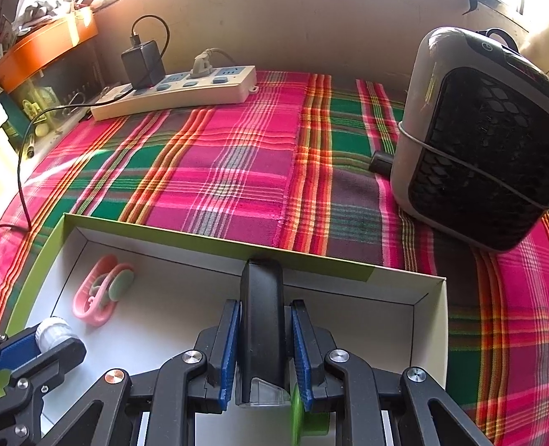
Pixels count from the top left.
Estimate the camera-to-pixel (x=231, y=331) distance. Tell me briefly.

Pixel (x=231, y=331) appears at a camera distance of 0.091 metres.

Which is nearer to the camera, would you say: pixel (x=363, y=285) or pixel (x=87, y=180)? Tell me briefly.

In the comparison between pixel (x=363, y=285) and pixel (x=87, y=180), the closer to the camera is pixel (x=363, y=285).

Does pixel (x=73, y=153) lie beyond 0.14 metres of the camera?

Yes.

